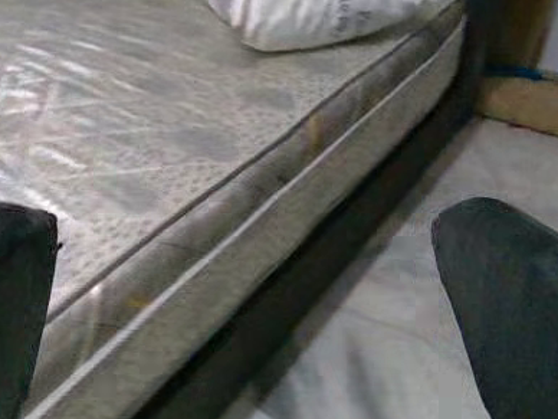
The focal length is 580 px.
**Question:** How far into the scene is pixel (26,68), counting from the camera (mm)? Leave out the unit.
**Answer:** 820

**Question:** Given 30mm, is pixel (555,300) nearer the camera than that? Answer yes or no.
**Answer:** No

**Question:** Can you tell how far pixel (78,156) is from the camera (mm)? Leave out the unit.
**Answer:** 680

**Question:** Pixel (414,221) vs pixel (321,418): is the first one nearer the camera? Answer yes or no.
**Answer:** No

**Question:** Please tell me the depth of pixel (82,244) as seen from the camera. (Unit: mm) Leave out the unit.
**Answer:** 570

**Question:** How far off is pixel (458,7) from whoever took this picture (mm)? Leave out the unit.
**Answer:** 1221

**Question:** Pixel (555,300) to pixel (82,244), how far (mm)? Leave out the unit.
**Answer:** 546

